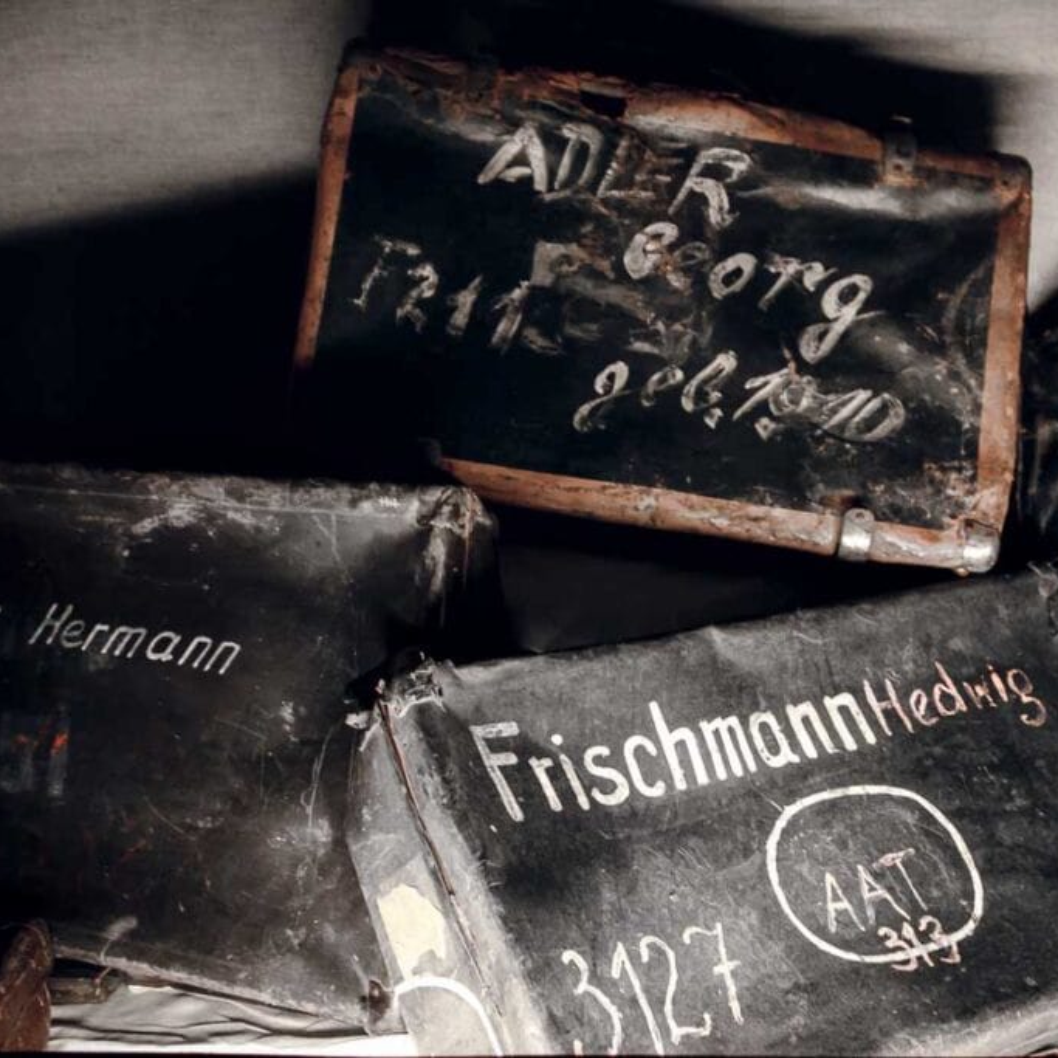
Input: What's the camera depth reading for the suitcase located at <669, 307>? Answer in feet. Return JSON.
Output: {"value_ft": 4.2}
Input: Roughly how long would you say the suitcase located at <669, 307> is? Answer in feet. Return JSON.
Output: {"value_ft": 2.0}
